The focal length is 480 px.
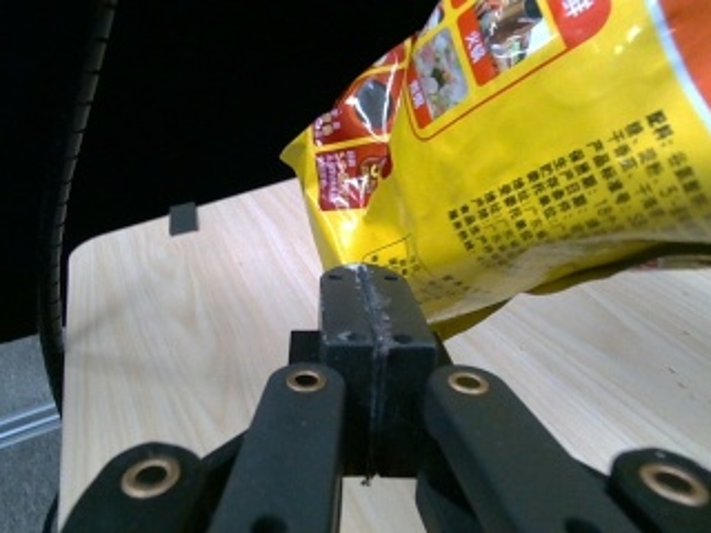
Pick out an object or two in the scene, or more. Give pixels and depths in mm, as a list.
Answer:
- table (174, 334): 258 mm
- snack pouch (527, 143): 101 mm

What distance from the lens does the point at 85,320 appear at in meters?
0.274

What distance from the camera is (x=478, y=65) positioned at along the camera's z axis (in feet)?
0.357

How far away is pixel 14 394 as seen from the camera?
1082 mm

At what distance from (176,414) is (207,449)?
0.089ft

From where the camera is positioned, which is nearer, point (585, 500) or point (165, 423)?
point (585, 500)

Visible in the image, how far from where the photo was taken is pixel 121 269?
316mm

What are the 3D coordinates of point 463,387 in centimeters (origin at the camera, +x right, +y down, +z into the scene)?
(1.5, 1.8, 7.2)

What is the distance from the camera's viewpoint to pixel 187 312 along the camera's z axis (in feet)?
0.895

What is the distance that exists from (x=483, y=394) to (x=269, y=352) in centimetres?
18.4

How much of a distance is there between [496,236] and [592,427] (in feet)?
0.410

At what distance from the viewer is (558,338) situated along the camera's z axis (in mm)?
235

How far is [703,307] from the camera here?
0.806 feet

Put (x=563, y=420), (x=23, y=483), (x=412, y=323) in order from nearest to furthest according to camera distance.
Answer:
(x=412, y=323) < (x=563, y=420) < (x=23, y=483)

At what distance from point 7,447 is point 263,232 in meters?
1.005

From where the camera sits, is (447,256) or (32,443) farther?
(32,443)

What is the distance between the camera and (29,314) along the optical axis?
3.145 feet

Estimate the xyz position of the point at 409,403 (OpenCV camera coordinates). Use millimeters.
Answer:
(8, 22, 77)
